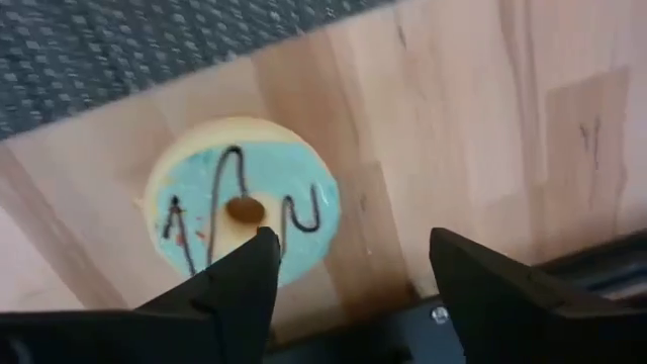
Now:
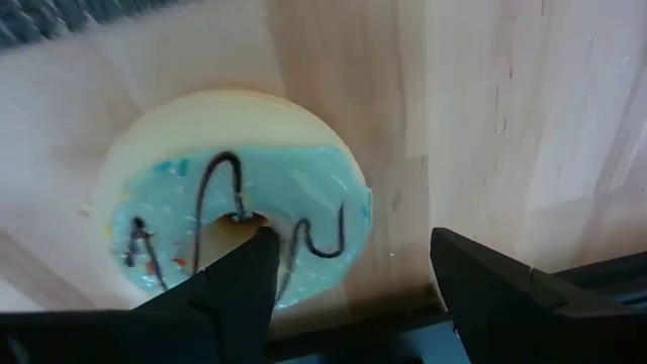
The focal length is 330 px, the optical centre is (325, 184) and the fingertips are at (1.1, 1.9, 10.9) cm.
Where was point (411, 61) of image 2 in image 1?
[353, 95]
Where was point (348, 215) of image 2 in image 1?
[319, 194]
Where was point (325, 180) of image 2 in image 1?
[300, 166]
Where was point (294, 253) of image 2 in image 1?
[284, 227]
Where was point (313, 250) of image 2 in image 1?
[298, 224]
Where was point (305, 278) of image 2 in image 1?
[295, 252]
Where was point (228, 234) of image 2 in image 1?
[235, 223]
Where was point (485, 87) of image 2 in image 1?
[409, 109]
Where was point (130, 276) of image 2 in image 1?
[164, 247]
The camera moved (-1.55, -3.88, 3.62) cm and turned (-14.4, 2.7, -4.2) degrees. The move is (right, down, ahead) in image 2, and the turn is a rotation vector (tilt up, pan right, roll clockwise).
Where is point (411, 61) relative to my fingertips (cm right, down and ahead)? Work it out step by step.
Same point in image 1: (353, 95)
Lens distortion: small
Corrected for the turn = (353, 95) rotated by (14.4, -2.7, 4.2) degrees = (350, 0)
Disparity in x = 350 - 411 = -61 px
Pixels from centre = 350 - 325 = 25 px
Depth = (focal length × move right - pixels from centre × move ahead) / disparity = (330 × (-1.55) - 25 × 3.62) / (-61) = (-511.5 - 90.5) / (-61) = -602 / (-61) = 9.9 cm
Right of the camera = (x - centre x) × depth / focal length = (411 - 325) × 9.9 / 330 = 2.6 cm
Down from the camera = (y - centre y) × depth / focal length = (61 - 184) × 9.9 / 330 = -3.7 cm
From the fingertips = (right, down, depth) - fingertips = (2.6, -3.7, 9.9) - (1.1, 1.9, 10.9) = (1.5, -5.6, -1.0) cm
Between the fingers? no
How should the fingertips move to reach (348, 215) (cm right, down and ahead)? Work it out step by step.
Same point in image 1: (319, 194)
Lens distortion: small
Corrected for the turn = (319, 194) rotated by (14.4, -2.7, 4.2) degrees = (305, 109)
Disparity in y = 109 - 215 = -106 px
Pixels from centre = 109 - 184 = -75 px
Depth = (focal length × move down - pixels from centre × move ahead) / disparity = (330 × (-3.88) - (-75) × 3.62) / (-106) = (-1280.4 - (-271.5)) / (-106) = -1008.9 / (-106) = 9.5 cm
Right of the camera = (x - centre x) × depth / focal length = (348 - 325) × 9.5 / 330 = 0.7 cm
Down from the camera = (y - centre y) × depth / focal length = (215 - 184) × 9.5 / 330 = 0.9 cm
From the fingertips = (right, down, depth) - fingertips = (0.7, 0.9, 9.5) - (1.1, 1.9, 10.9) = (-0.4, -1.0, -1.4) cm
Between the fingers? maybe
